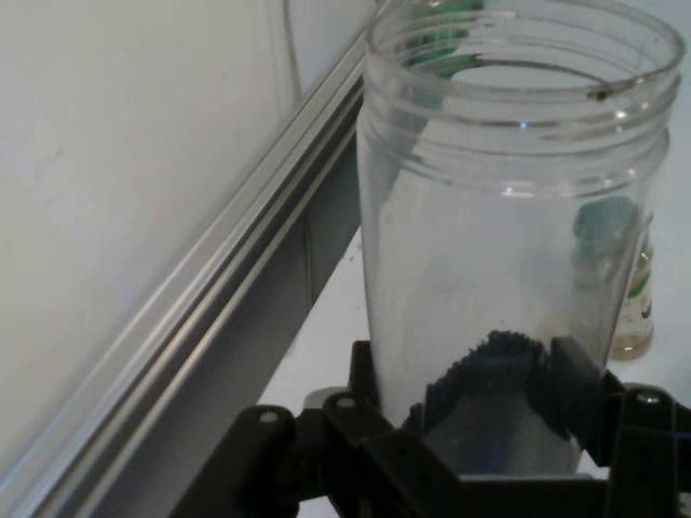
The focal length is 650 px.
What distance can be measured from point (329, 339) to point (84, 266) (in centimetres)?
23.2

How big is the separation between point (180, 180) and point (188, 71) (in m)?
0.111

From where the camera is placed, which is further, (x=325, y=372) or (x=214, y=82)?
(x=214, y=82)

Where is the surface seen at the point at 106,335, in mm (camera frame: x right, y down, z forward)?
(-214, 68, 587)

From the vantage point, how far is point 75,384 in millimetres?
544

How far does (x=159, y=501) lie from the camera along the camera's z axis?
631mm

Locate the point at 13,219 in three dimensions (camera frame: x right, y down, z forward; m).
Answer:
(-0.253, -0.030, 0.501)

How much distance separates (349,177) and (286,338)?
0.254 metres

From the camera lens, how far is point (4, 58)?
48.1 cm

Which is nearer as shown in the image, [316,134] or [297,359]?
[297,359]

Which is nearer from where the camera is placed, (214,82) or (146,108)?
(146,108)

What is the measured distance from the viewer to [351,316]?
0.499 meters

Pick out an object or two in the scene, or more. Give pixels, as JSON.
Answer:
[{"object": "jar", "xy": [509, 227]}]

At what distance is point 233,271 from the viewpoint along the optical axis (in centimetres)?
63.0

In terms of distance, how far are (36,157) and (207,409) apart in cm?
31.2

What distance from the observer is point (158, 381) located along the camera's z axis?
21.70 inches

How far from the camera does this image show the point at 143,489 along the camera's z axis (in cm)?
60.2

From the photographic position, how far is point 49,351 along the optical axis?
1.782ft
